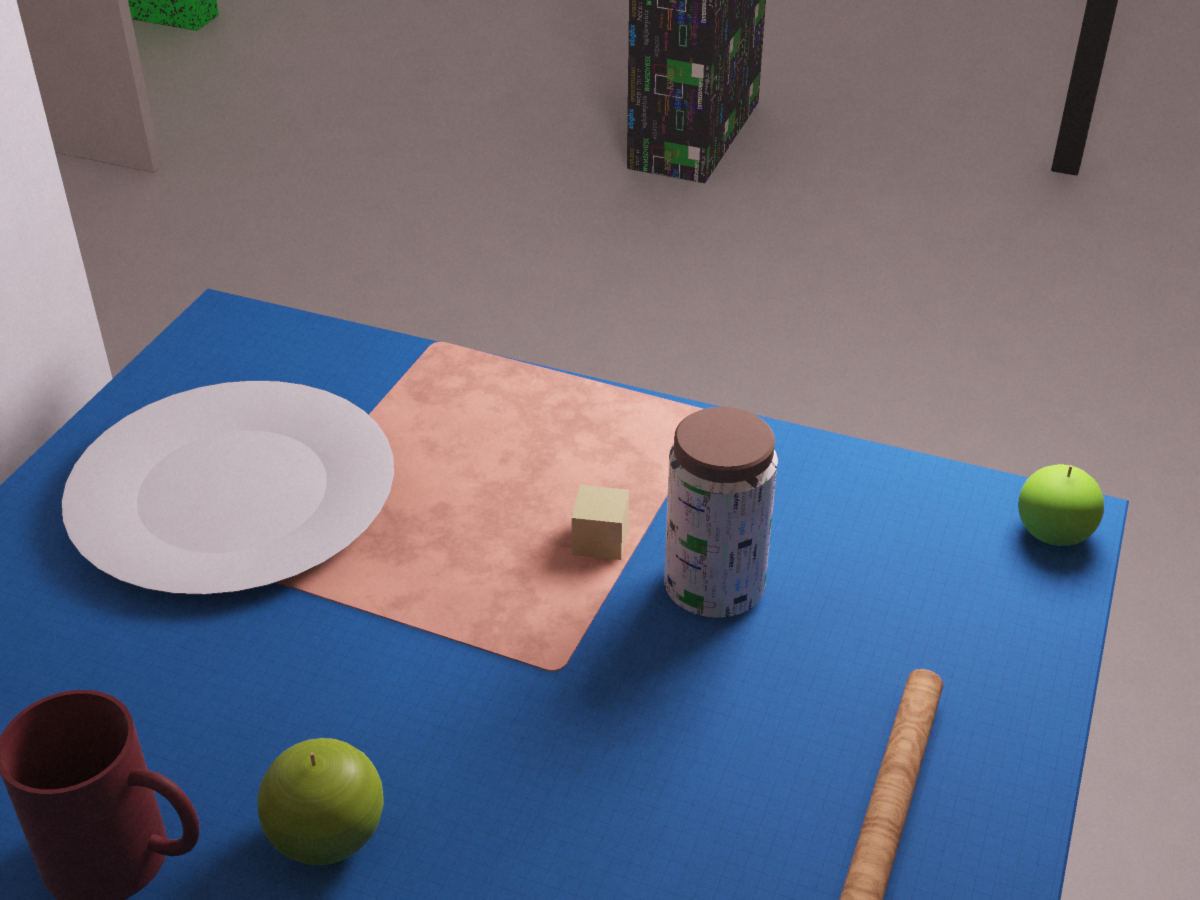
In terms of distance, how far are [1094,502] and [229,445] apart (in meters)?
0.70

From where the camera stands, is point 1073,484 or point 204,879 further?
point 1073,484

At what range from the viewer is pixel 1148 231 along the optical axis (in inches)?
120.74

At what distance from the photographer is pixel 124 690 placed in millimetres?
1068

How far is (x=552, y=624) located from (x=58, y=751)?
0.35 m

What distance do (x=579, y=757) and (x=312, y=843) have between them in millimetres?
195

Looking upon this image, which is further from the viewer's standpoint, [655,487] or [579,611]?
[655,487]

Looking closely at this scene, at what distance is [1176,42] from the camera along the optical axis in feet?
12.32

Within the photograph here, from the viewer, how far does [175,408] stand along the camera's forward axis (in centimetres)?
129.4

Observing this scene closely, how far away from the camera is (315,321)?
1.42 meters

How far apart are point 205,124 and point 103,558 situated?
2.47 metres

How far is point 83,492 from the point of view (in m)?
1.21

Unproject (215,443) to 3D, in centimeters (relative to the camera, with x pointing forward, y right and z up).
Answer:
(127.2, -32.3, 0.5)

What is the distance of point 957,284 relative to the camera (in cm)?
291.6

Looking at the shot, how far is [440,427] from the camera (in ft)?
4.25

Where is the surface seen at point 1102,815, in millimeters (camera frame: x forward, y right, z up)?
(1956, 649, -472)

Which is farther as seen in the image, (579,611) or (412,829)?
(579,611)
